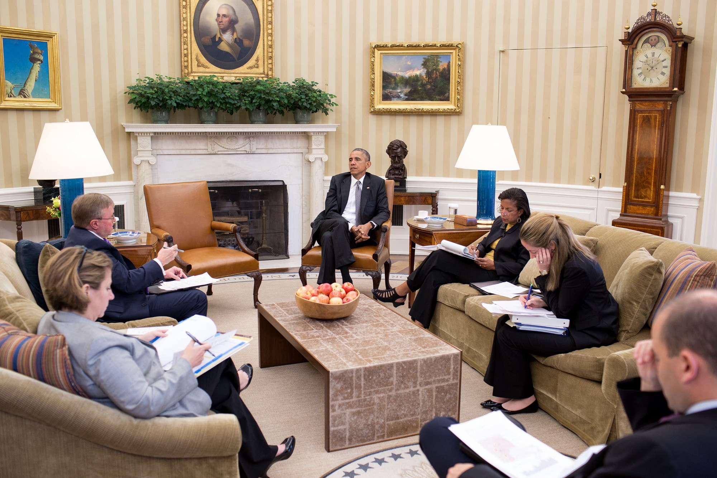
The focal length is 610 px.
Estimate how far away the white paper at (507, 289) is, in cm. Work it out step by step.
Endpoints: (481, 288), (528, 288)
Real size ≈ 32.6 cm
Size in pixels = 528 - 481 = 47 px
Distance from the camera = focal length · real size / size in pixels = 610 · 32.6 / 47 = 423.1 cm
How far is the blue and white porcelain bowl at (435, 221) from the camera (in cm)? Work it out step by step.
Endpoints: (423, 218), (446, 221)
Real size ≈ 21.1 cm
Size in pixels = √((446 - 423)² + (221 - 218)²) = 23 px
Distance from the camera = focal length · real size / size in pixels = 610 · 21.1 / 23 = 559.6 cm
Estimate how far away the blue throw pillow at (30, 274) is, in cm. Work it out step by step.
Endpoints: (63, 239), (45, 310)
Real size ≈ 38.0 cm
Size in pixels = √((63 - 45)² + (310 - 239)²) = 73 px
Distance from the camera = focal length · real size / size in pixels = 610 · 38.0 / 73 = 317.5 cm
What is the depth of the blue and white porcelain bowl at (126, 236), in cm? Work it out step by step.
Endpoints: (108, 236), (139, 236)
Real size ≈ 24.2 cm
Size in pixels = 139 - 108 = 31 px
Distance from the camera = focal length · real size / size in pixels = 610 · 24.2 / 31 = 476.2 cm
